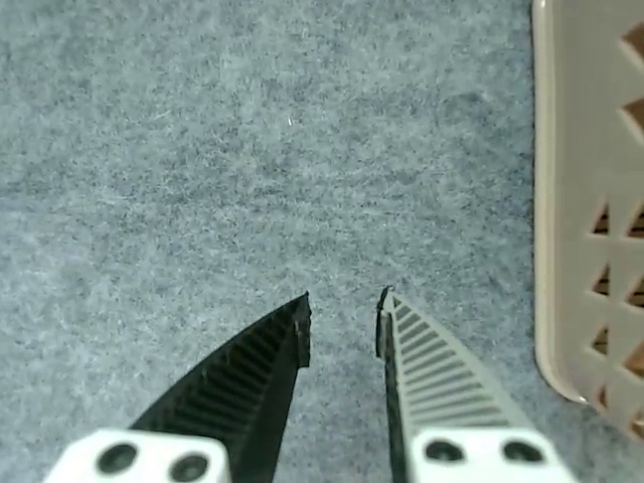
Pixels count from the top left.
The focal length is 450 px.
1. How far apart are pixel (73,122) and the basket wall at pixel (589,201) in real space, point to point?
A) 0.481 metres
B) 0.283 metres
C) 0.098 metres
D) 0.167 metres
D) 0.167 metres
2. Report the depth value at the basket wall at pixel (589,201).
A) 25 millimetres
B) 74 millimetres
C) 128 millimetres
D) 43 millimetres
C) 128 millimetres
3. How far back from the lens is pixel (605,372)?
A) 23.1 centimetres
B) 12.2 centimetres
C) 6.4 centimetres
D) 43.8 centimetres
B) 12.2 centimetres
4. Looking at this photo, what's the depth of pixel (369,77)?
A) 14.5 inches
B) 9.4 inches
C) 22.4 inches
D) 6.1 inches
D) 6.1 inches
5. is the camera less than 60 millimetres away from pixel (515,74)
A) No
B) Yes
A) No
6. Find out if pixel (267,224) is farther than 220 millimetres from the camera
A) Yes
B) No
B) No
